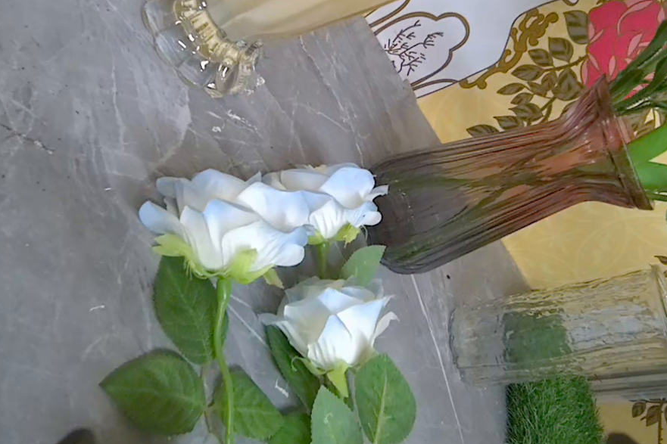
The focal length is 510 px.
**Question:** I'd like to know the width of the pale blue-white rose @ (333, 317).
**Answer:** About 2.4 in

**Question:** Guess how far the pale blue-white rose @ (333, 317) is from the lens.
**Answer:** About 11.7 in

